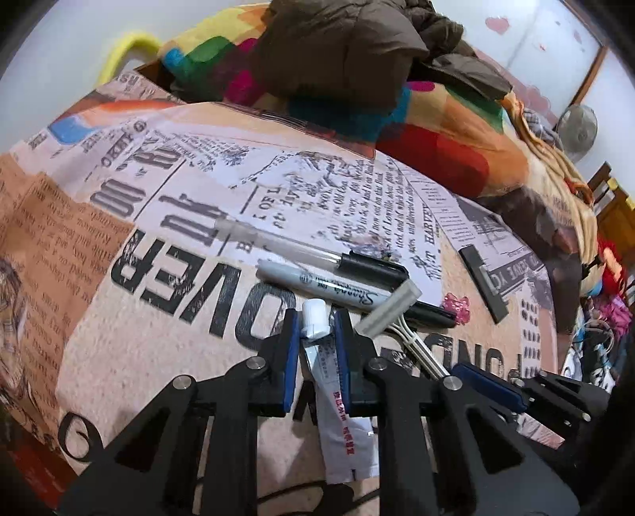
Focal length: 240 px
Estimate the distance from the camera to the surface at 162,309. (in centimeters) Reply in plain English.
I'd say 11.3 cm.
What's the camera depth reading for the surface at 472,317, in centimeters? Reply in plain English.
Around 15.8 cm.
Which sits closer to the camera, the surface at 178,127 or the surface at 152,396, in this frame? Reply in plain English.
That would be the surface at 152,396.
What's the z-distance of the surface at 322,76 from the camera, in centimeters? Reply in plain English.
The camera is 20.7 cm from the surface at 322,76.
